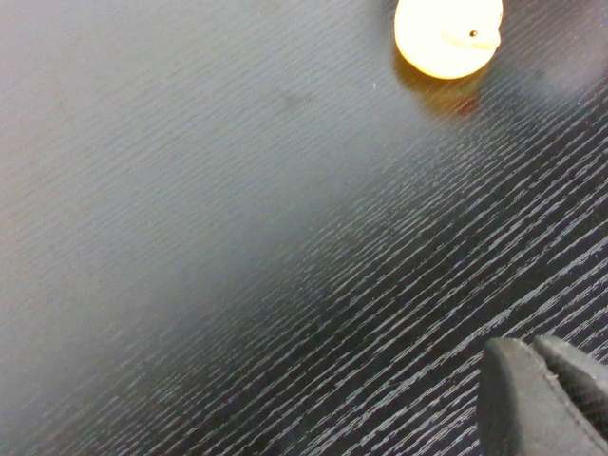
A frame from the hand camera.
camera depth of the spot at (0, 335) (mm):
254
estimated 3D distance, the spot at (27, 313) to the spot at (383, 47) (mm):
209
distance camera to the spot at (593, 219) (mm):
248
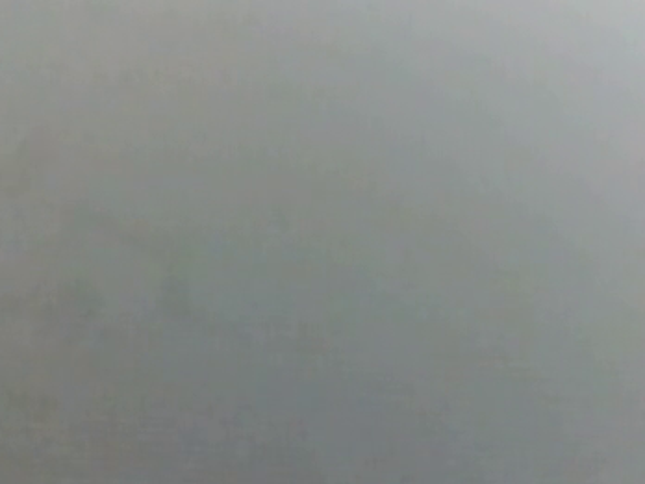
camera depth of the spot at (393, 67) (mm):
513
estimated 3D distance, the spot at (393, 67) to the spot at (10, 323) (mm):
229
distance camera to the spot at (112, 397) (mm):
335
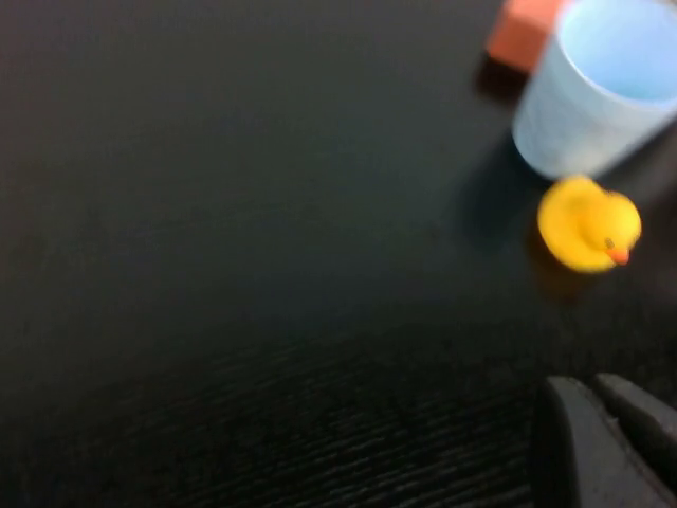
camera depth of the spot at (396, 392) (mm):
303
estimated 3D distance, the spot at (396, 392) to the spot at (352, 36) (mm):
229
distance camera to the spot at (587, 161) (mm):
343
